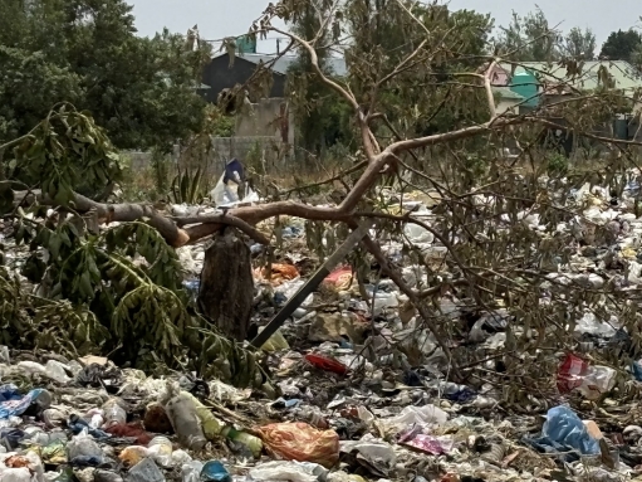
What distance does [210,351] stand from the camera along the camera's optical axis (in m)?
4.83

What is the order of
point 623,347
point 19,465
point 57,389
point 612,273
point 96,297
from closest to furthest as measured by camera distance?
point 19,465, point 57,389, point 96,297, point 623,347, point 612,273

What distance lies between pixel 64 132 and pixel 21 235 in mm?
466

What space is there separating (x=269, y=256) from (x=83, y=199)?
3.89 feet

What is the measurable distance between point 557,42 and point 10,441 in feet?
12.6

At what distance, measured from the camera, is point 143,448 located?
3451 mm

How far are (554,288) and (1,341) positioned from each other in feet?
7.86

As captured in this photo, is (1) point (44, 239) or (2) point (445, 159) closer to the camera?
(1) point (44, 239)

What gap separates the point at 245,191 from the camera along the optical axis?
8.97 meters

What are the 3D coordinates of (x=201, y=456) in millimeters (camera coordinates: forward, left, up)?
(3585, 349, -628)

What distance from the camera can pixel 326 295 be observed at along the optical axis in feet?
21.4

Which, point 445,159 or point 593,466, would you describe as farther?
point 445,159

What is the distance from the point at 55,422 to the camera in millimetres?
3645

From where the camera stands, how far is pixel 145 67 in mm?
17797

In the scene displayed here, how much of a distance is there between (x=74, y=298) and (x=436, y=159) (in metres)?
1.99

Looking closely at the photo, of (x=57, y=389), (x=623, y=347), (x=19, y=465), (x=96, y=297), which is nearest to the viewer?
(x=19, y=465)

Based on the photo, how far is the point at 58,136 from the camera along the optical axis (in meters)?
5.11

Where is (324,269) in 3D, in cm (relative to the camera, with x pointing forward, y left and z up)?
(562, -2, -13)

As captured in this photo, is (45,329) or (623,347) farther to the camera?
(623,347)

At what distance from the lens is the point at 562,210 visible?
5304 mm

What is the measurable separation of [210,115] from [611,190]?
2012mm

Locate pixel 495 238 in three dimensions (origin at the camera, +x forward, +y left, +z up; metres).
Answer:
(5.61, -0.80, 0.01)

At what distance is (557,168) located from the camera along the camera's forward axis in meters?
5.81
